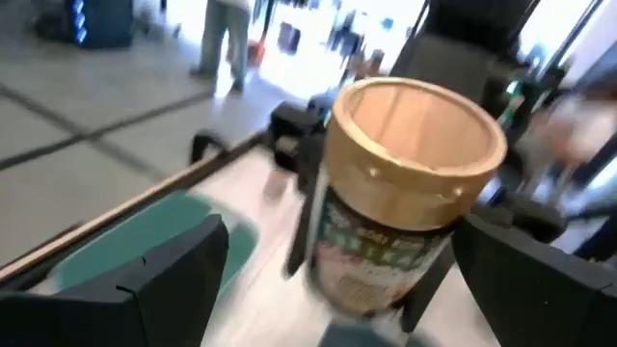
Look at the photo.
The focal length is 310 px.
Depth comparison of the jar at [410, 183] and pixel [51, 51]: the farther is pixel [51, 51].
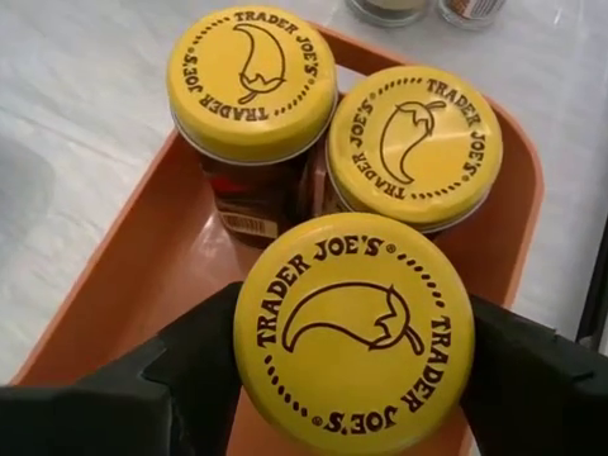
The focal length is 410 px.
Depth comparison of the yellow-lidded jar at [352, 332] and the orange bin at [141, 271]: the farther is the orange bin.
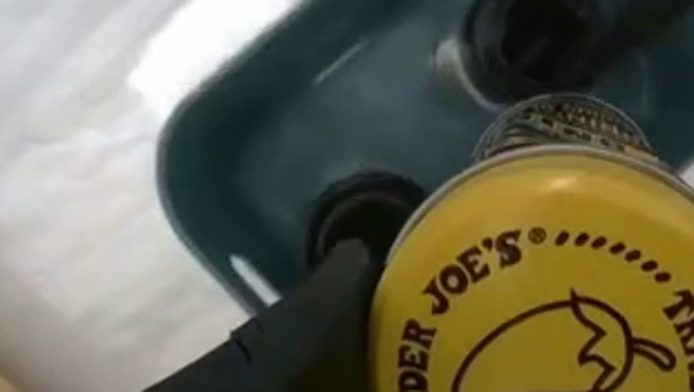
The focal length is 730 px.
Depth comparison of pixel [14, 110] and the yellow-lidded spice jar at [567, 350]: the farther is pixel [14, 110].
